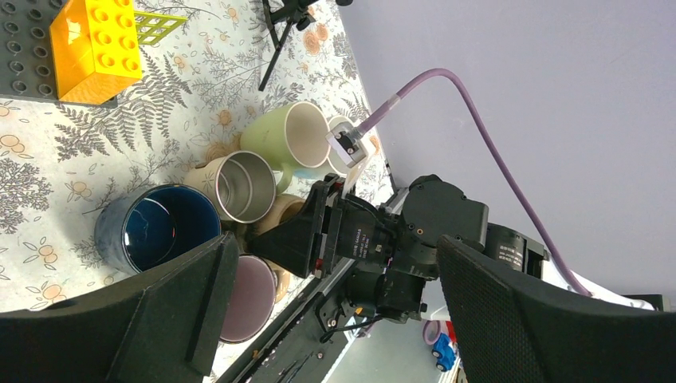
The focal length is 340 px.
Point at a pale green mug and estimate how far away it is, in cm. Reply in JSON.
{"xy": [267, 140], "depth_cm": 40.6}
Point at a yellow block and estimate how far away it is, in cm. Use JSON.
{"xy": [96, 48], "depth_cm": 24.2}
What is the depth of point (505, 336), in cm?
8.6
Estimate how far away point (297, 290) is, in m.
0.531
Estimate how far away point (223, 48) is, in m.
0.447
